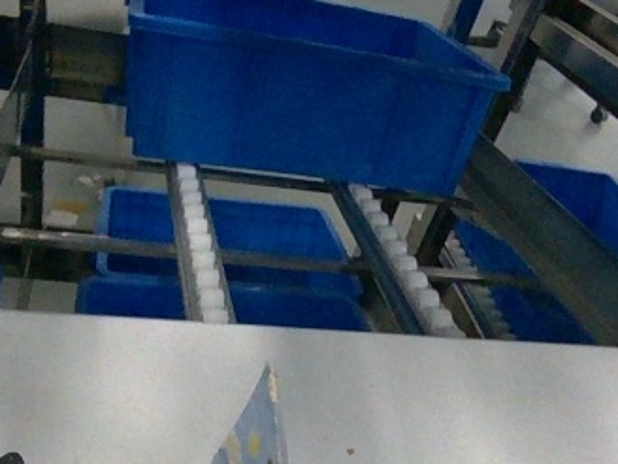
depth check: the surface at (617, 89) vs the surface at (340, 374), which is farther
Of the surface at (617, 89) and the surface at (340, 374), the more distant from the viewpoint is the surface at (617, 89).
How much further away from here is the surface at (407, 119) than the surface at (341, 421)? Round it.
The depth gap between the surface at (341, 421) and the farther surface at (407, 119) is 44 centimeters.
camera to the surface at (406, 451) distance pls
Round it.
The depth of the surface at (406, 451) is 50 centimeters.
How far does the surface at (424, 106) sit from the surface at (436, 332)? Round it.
Measured point to point, the surface at (436, 332) and the surface at (424, 106) are 33 centimeters apart.
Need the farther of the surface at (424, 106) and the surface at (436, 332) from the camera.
Measured from the camera, the farther of the surface at (424, 106) and the surface at (436, 332) is the surface at (424, 106).
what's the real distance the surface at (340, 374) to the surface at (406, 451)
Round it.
The segment joining the surface at (340, 374) and the surface at (406, 451) has a length of 7 centimeters.
